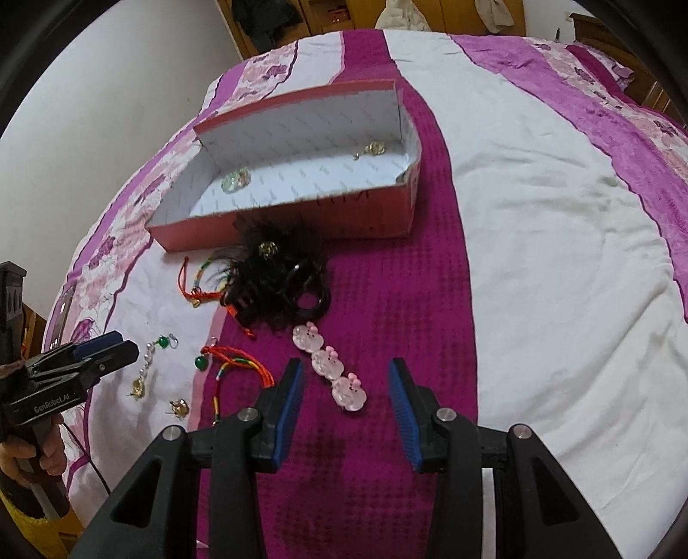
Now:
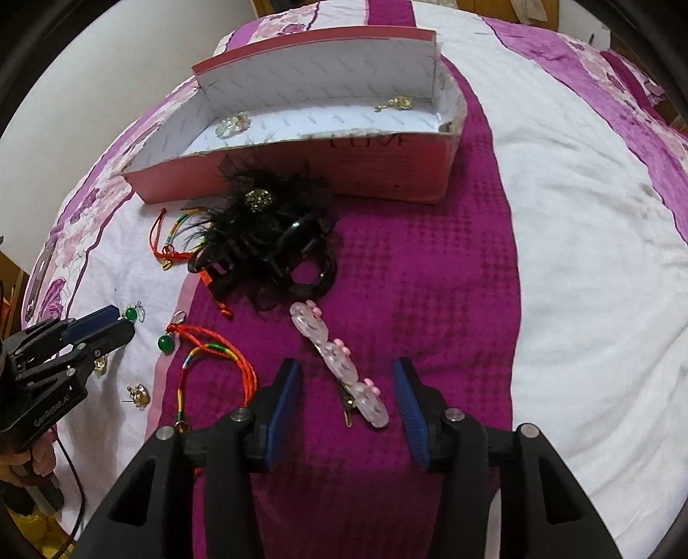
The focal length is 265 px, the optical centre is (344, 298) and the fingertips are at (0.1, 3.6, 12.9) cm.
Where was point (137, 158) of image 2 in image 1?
[157, 214]
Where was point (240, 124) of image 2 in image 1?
[242, 180]
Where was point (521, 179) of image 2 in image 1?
[475, 204]
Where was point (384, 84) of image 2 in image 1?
[359, 133]
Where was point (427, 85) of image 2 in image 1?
[395, 129]
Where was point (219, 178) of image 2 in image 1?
[232, 231]
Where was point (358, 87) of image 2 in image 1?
[338, 138]
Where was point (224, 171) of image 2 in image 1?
[238, 228]
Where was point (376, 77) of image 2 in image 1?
[351, 127]
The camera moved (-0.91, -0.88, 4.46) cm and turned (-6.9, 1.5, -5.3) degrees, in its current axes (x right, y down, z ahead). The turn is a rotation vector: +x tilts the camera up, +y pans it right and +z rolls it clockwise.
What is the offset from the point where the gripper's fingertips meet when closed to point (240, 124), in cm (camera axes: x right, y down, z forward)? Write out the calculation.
Match in image 1: (242, 180)
Lens distortion: too large to triangulate
Estimated depth: about 21.1 cm
Right of the camera: about -10.6 cm
Down from the camera: about -17.8 cm
Offset = (right, down, depth) - fingertips = (-10.6, -17.8, 21.1) - (0.1, 3.6, 12.9) = (-10.7, -21.4, 8.2) cm
Is that point where the fingertips would close? no
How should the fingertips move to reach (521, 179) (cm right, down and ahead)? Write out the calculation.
Match in image 1: (475, 204)
Lens distortion: too large to triangulate
Estimated depth: about 13.6 cm
Right of the camera: about 12.0 cm
Down from the camera: about -8.1 cm
Offset = (right, down, depth) - fingertips = (12.0, -8.1, 13.6) - (0.1, 3.6, 12.9) = (11.9, -11.7, 0.7) cm
Is that point where the fingertips would close? no
